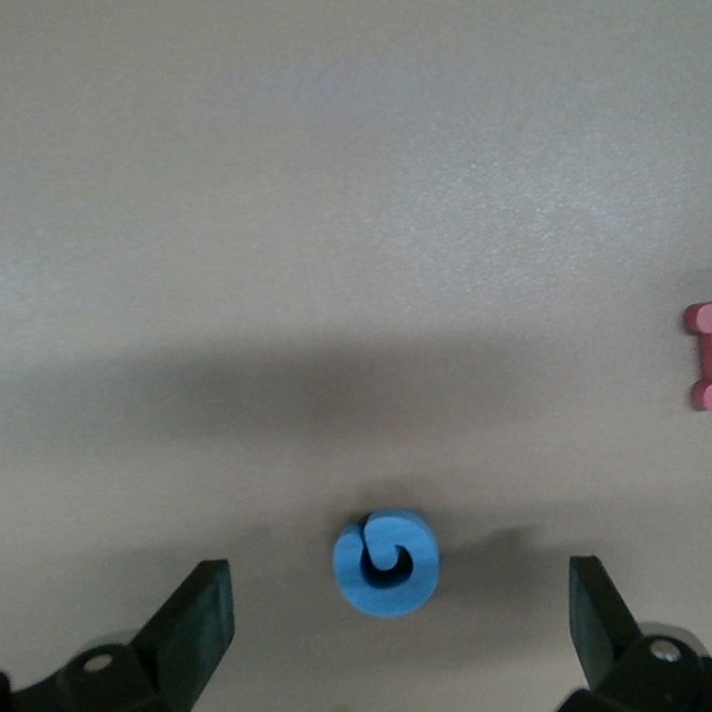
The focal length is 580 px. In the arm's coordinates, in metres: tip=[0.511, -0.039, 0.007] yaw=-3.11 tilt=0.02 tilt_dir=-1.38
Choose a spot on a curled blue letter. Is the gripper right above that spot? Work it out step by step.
Curled blue letter: at (384, 564)
Where the gripper would land: (402, 559)
Error right in the picture ≈ -0.005 m
Error up in the picture ≈ -0.001 m
Picture right, in the arm's axes = (cos(yaw), sin(yaw)) = (cos(-3.11), sin(-3.11)) = (-1.000, -0.032)
Picture up, in the arm's axes = (-sin(yaw), cos(yaw)) = (0.032, -1.000)
Move = error right × picture right + error up × picture up = -0.005 × (-1.000, -0.032) + (-0.001) × (0.032, -1.000) = (0.005, 0.001) m
Goal = tip + move = (0.511, -0.039) + (0.005, 0.001) = (0.516, -0.038) m
Length of the move = √(0.005² + 0.001²) = 0.005 m
Lined up (within 0.02 m)? 0.005 < 0.02, so yes
